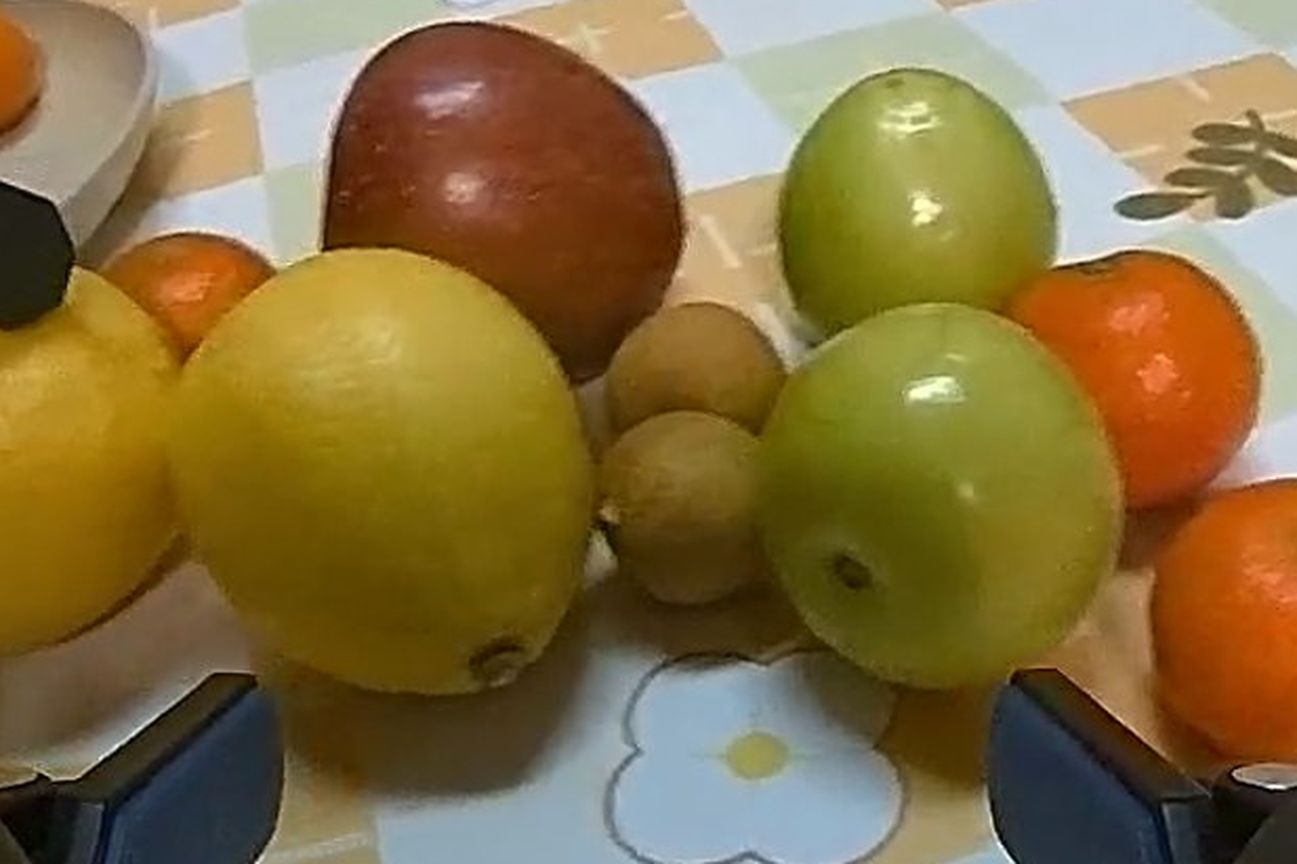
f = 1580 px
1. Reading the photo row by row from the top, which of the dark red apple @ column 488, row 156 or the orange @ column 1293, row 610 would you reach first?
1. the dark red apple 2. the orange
1.
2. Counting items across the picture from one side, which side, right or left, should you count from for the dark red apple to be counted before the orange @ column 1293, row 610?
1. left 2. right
1.
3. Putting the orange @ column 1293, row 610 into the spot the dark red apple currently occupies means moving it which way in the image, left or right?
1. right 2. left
2.
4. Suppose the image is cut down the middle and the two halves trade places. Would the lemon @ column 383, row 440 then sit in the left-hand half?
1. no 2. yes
1.
